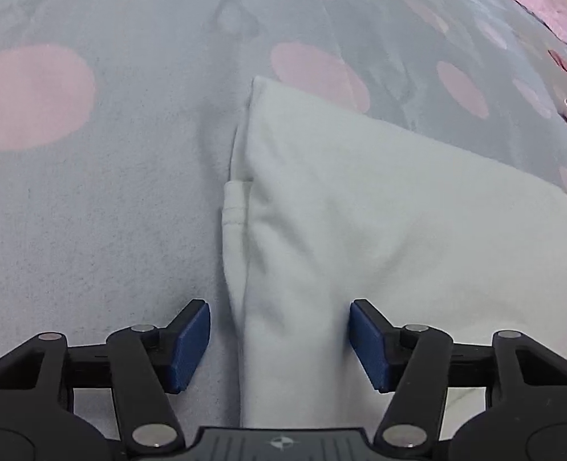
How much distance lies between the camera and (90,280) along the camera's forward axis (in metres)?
0.146

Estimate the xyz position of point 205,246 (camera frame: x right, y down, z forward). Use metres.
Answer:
(-0.032, 0.007, 0.174)

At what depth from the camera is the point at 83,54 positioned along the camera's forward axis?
192 mm

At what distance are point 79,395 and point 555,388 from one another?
13.6cm

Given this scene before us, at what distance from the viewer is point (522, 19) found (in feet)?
2.496

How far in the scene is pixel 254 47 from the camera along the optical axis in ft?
0.827

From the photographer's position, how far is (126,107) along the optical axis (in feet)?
0.619

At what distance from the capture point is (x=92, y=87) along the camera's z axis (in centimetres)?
18.5

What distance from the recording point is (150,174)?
178mm

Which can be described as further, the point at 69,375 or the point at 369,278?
the point at 369,278

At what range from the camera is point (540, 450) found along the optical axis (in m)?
0.050

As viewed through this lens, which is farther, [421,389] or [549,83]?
[549,83]

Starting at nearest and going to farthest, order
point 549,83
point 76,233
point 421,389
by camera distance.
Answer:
point 421,389, point 76,233, point 549,83

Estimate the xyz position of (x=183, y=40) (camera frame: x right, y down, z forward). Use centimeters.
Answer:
(-5.8, -11.0, 22.8)

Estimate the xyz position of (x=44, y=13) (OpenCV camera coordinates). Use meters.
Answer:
(-0.137, -0.122, 0.192)

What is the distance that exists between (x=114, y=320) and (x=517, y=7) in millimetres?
1085

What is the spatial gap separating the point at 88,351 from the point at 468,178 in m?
0.196

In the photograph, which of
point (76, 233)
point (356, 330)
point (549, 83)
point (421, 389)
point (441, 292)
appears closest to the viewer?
point (421, 389)

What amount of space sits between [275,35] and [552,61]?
706 millimetres

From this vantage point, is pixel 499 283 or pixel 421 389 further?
pixel 499 283

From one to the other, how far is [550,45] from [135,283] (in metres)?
1.006

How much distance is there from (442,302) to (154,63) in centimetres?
18.7

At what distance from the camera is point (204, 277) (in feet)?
0.548
